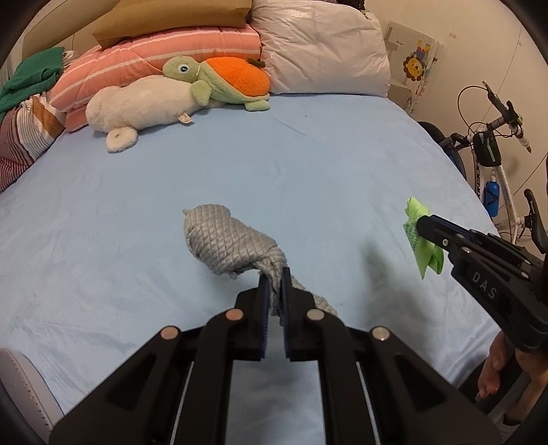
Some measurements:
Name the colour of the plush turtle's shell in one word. Orange
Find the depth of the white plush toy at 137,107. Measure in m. about 0.298 meters
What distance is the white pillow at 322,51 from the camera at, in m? about 0.395 meters
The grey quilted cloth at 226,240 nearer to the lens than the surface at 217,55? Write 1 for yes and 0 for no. 1
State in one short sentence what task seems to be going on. Two grippers are picking up or handling pieces of cloth over a bed.
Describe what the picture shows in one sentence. Two black grippers hold a grey textured cloth and a bright green item over a bed with a light blue sheet, with pillows and plush toys at the far end and a bicycle to the right.
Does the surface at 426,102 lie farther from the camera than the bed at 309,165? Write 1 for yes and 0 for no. 1
